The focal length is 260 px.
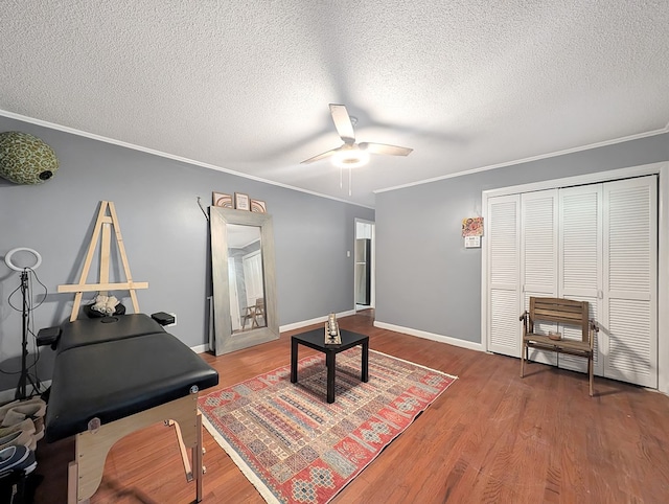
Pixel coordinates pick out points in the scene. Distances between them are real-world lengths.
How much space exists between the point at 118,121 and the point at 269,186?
2016 mm

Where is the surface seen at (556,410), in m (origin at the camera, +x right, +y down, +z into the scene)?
(1.83, 1.30, 2.15)

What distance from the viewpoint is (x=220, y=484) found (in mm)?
1462

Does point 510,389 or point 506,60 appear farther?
point 510,389

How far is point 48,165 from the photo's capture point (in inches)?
86.7

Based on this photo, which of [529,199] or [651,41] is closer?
[651,41]

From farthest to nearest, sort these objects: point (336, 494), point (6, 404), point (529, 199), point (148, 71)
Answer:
point (529, 199) → point (6, 404) → point (148, 71) → point (336, 494)

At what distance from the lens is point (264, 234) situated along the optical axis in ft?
13.0

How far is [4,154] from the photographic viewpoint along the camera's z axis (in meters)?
2.02

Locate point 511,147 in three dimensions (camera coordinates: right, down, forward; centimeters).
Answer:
(191, -112, 282)

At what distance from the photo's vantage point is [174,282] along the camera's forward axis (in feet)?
10.4

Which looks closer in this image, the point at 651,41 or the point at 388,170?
the point at 651,41

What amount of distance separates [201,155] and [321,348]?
2.64 meters

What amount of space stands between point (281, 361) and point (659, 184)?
13.8 ft

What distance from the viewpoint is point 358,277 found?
6.35m

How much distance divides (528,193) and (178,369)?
383 cm

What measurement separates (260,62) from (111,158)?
2197 mm

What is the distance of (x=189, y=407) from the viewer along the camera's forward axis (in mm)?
1352

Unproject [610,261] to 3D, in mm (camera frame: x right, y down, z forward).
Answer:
(2820, 101, 2660)

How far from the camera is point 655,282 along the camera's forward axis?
8.07 feet

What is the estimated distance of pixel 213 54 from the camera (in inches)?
61.3

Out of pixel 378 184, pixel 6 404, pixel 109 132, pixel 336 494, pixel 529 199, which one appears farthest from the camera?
pixel 378 184

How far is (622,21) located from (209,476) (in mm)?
3270
